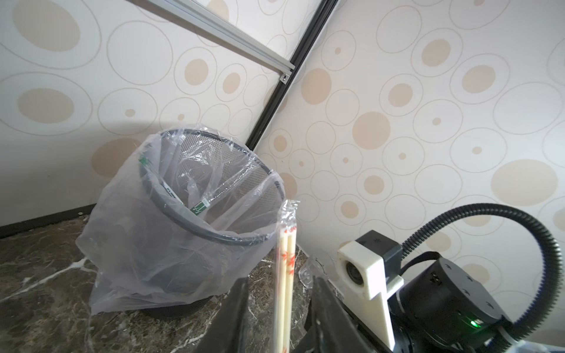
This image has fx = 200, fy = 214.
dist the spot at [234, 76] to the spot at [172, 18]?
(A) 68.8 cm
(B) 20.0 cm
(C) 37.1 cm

B

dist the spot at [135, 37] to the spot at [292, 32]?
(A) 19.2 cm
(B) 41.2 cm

B

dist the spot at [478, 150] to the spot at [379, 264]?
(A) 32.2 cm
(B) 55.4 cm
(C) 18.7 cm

B

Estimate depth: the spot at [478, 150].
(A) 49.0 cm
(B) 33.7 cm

A

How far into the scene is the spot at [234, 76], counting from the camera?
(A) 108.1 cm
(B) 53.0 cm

B

